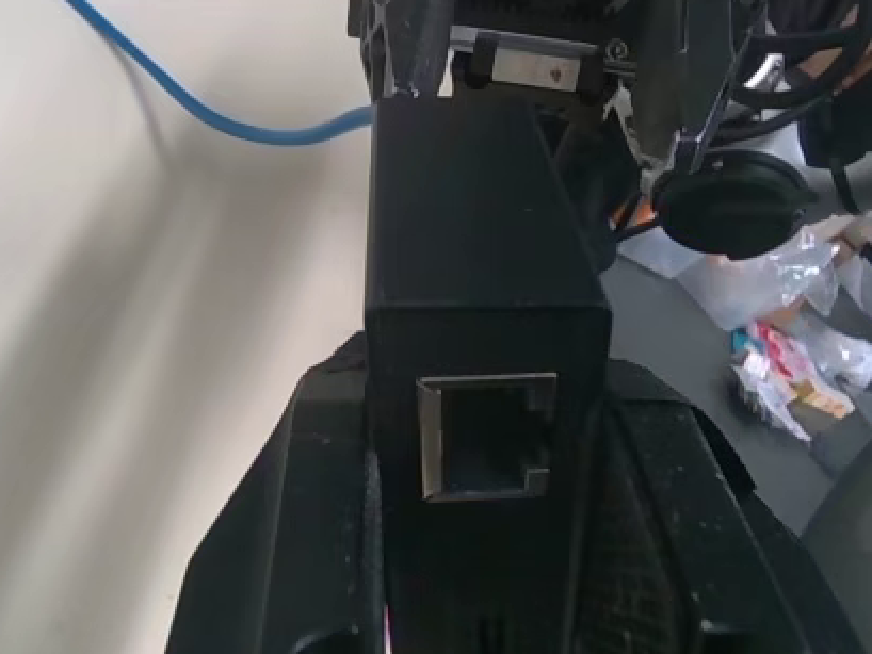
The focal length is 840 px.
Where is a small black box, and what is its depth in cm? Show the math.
Position in the image: (487, 305)
Opposite edges: (369, 409), (595, 409)
Size in the image = 595 − 369 = 226 px
Actual size ≈ 2.0 cm
Distance from the camera = focal length × actual size ÷ size in the image = 840 × 2.0 ÷ 226 = 7.4 cm
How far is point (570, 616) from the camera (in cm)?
8.3
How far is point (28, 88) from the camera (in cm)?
30.6
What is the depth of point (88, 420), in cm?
22.9
